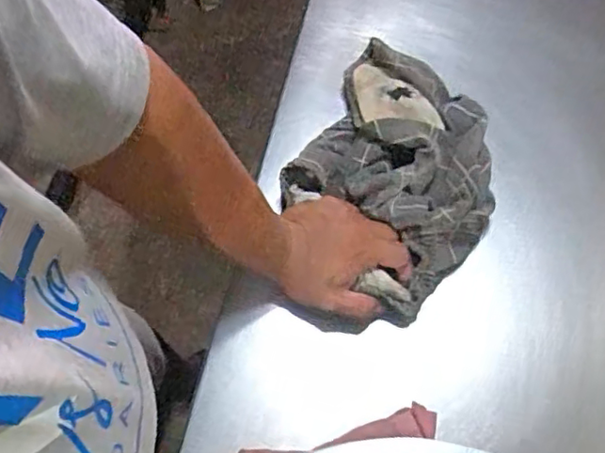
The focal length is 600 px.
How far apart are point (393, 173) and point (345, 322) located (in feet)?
0.503

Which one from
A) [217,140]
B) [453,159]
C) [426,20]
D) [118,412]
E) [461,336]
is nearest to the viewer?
[118,412]

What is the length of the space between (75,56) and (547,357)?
0.985 m

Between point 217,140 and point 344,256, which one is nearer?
point 217,140

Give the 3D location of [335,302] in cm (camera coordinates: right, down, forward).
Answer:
(3.0, 6.9, 54.3)

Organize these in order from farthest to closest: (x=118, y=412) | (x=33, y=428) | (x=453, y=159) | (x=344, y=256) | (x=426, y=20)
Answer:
1. (x=426, y=20)
2. (x=453, y=159)
3. (x=344, y=256)
4. (x=118, y=412)
5. (x=33, y=428)

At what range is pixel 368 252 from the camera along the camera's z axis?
1.791 feet

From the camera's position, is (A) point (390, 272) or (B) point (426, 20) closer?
(A) point (390, 272)

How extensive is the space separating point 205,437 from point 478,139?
400 mm

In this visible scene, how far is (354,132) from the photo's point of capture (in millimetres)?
625

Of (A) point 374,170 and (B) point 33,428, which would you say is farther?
(A) point 374,170

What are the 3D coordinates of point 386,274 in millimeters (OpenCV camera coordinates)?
(78, 45, 554)

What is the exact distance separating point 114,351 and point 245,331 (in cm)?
23.1

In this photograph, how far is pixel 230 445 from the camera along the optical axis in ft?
1.918

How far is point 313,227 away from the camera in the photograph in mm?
551

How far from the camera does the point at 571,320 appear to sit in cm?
106.6

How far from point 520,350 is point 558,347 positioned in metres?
0.064

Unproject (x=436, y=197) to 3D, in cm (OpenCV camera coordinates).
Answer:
(12.9, -2.8, 57.7)

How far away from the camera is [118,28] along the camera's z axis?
0.342m

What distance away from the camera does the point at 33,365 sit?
0.851ft

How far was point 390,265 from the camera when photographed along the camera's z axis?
55.5 centimetres

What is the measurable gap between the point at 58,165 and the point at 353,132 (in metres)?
0.359

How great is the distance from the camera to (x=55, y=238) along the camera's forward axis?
309 millimetres
